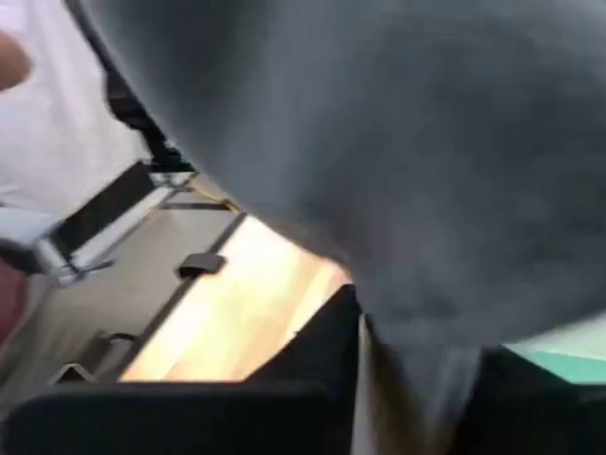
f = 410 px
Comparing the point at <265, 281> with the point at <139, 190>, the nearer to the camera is the point at <265, 281>.
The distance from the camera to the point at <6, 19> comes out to 1.8 m.
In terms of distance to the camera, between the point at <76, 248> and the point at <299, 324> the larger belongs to the point at <76, 248>.
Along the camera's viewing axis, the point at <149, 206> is 2.5 m out.
